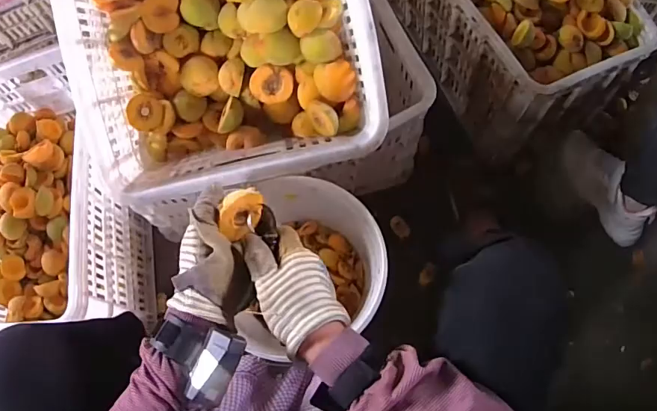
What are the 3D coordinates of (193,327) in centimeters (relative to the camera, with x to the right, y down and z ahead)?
(-12.0, 11.5, 40.2)

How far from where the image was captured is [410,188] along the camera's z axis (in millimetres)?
868

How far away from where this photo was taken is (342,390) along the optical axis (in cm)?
38.1

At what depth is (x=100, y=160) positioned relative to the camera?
0.499 meters

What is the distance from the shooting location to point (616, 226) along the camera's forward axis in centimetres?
77.0

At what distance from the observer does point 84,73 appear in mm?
478

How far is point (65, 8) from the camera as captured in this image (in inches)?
17.59

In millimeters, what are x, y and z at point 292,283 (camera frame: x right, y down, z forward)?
(-31, 70, 411)

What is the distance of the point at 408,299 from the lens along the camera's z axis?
2.738 feet

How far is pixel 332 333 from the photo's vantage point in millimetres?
395

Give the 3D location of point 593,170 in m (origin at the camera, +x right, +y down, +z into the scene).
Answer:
(0.538, -0.053, 0.807)

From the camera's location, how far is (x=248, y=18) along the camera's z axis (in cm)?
56.5
